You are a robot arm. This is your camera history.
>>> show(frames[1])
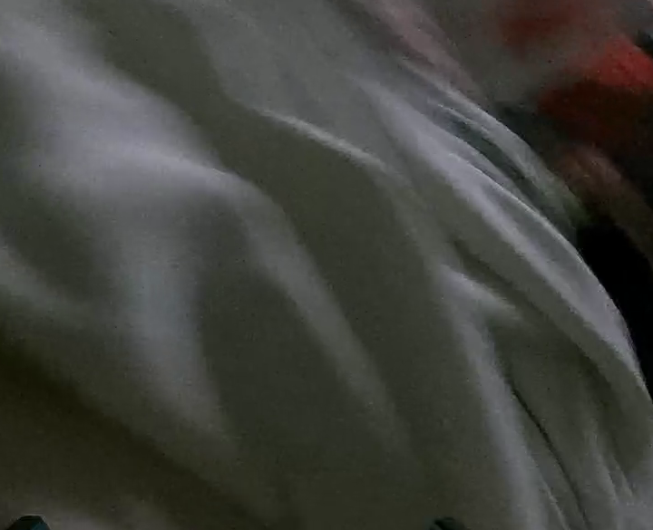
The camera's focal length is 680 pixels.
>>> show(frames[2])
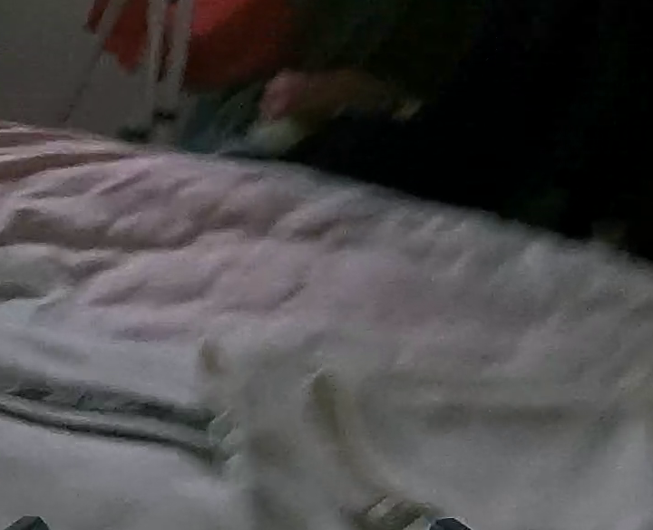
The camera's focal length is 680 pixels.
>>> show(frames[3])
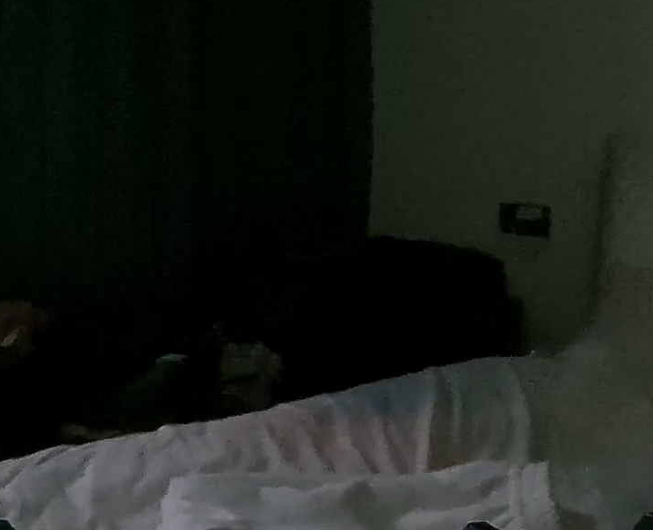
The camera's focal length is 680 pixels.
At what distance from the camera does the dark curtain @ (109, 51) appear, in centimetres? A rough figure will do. 178 cm
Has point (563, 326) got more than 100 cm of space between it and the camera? yes
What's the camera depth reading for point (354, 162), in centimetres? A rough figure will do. 232 cm
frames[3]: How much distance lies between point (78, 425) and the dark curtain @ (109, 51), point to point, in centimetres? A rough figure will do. 108 cm
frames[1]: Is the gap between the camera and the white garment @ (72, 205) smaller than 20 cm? yes
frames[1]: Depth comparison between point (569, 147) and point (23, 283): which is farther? point (569, 147)
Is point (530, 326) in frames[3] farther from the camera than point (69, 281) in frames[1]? yes
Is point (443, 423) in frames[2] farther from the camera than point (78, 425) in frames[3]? no
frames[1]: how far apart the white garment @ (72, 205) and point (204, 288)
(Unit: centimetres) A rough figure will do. 5 cm
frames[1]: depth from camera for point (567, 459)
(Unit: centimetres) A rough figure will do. 40 cm
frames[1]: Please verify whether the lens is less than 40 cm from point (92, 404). yes
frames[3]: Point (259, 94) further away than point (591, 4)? yes
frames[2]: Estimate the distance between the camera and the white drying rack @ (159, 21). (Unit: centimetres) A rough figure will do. 107 cm
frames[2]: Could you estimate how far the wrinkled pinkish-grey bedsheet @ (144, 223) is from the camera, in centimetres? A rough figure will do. 52 cm
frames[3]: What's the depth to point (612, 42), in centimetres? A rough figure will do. 145 cm
